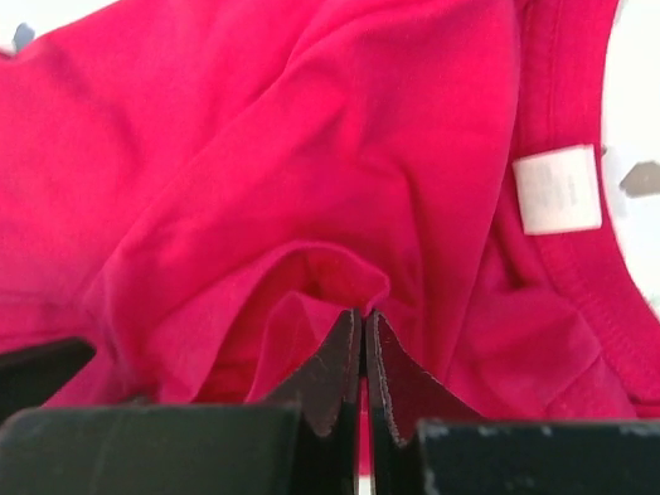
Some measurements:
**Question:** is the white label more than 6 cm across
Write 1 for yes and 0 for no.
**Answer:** 0

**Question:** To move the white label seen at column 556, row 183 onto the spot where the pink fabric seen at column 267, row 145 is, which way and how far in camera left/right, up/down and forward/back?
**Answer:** Left by 9.4 cm, up by 1.4 cm, forward by 0.9 cm.

